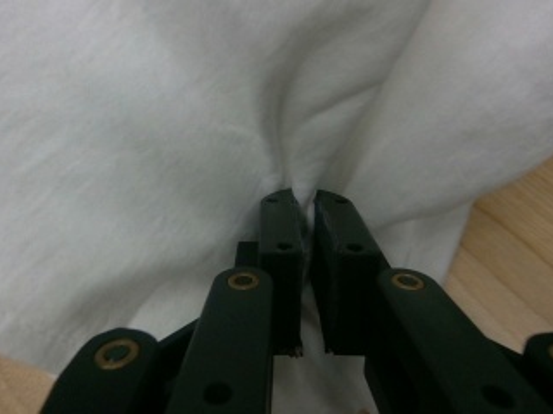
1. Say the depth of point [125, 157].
13.1 centimetres
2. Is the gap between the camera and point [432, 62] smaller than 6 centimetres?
No
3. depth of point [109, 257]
12.5 centimetres
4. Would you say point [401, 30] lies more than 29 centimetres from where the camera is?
No
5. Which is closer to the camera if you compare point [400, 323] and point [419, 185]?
Point [400, 323]
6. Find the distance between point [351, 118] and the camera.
13.2 centimetres
